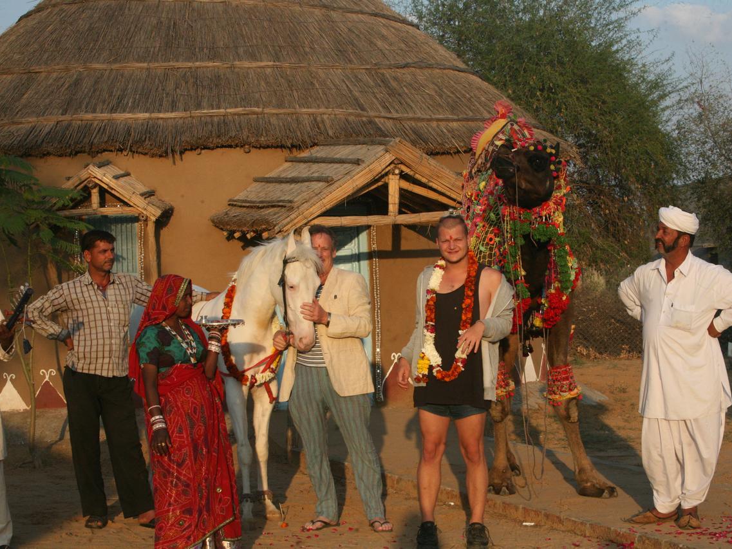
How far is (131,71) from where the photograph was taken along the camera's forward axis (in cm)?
1276

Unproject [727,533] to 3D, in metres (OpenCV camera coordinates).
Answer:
(2.13, 1.53, 5.46)

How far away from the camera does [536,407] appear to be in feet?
38.4

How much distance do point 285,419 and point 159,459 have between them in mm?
6118

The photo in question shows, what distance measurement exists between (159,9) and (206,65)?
1977 mm

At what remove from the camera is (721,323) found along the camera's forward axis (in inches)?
224

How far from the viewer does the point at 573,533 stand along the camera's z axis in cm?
608

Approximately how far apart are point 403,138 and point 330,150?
1106mm

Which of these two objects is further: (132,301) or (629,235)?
(629,235)

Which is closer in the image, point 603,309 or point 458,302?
point 458,302

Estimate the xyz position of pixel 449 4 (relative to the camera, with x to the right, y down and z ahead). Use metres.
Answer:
(1.98, -6.38, 21.99)

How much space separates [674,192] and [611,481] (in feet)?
46.9

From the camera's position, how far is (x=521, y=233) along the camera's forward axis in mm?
6698

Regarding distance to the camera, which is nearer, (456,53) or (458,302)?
(458,302)

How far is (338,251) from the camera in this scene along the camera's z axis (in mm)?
12172

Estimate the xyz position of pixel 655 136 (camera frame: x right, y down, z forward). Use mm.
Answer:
(6112, -2913, 19622)

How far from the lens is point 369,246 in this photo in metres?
12.3

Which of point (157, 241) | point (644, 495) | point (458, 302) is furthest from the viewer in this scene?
point (157, 241)

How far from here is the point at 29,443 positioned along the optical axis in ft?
31.1

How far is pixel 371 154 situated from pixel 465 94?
363 cm

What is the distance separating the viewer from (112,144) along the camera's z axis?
11.5m

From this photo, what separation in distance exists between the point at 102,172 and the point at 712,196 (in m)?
12.6

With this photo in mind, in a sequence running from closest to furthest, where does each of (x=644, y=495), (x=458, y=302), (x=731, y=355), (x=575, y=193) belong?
1. (x=458, y=302)
2. (x=644, y=495)
3. (x=731, y=355)
4. (x=575, y=193)
